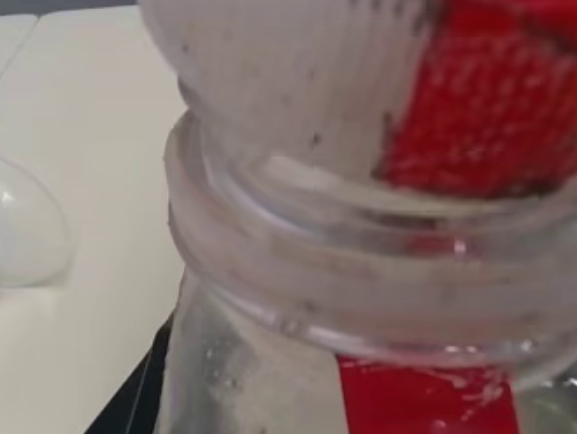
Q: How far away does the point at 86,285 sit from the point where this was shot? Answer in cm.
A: It's about 31.3 centimeters away.
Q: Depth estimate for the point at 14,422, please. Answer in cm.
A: Looks like 25.6 centimeters.
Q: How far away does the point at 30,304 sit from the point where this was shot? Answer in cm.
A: Its depth is about 30.8 centimeters.
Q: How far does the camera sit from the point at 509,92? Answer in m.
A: 0.129 meters.
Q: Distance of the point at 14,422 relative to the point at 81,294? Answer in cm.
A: I get 6.8 centimeters.
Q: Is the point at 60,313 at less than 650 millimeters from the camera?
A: yes
